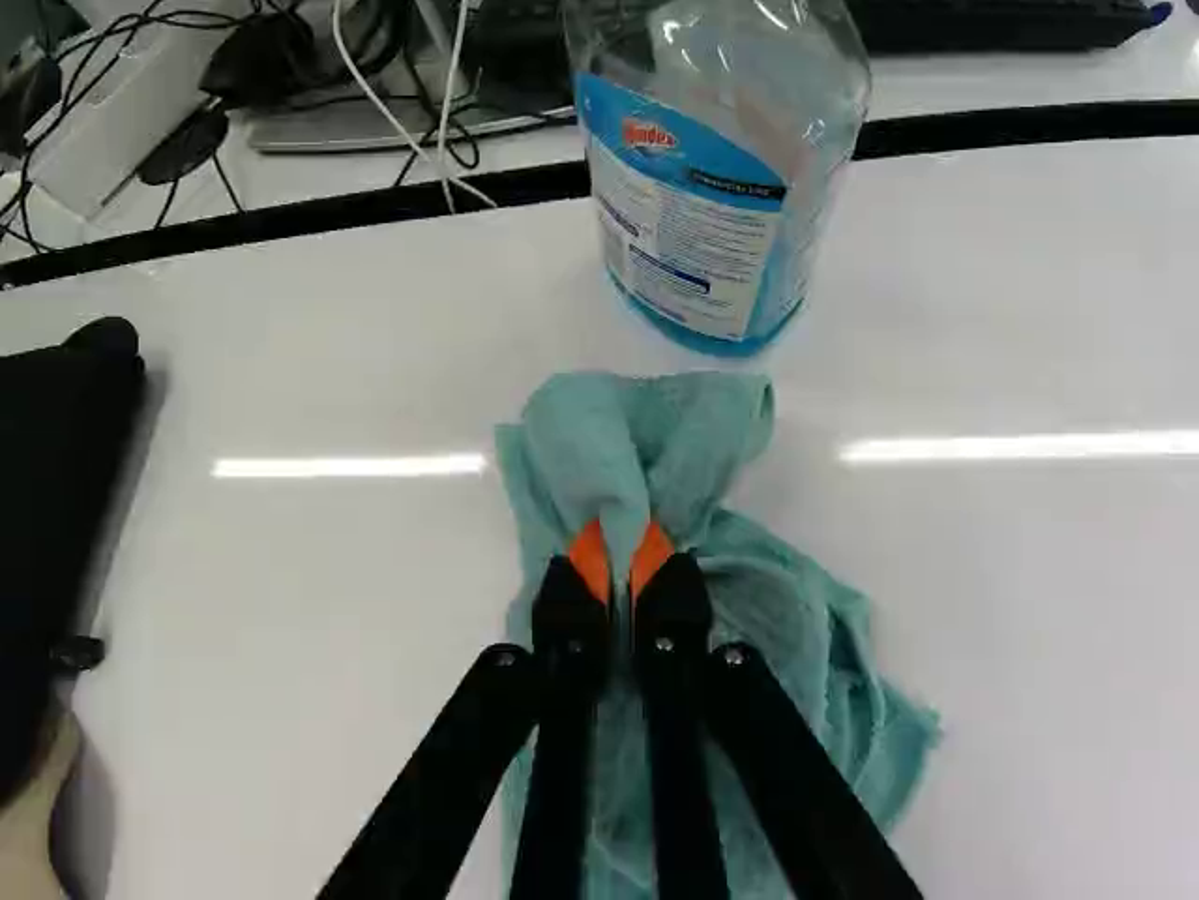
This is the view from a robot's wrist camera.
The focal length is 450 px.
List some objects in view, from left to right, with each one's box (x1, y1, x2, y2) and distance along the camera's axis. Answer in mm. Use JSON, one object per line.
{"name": "black object", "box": [0, 99, 1199, 289], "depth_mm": 263}
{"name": "black object", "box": [137, 107, 229, 186], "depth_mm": 366}
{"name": "black object", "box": [200, 13, 317, 107], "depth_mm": 327}

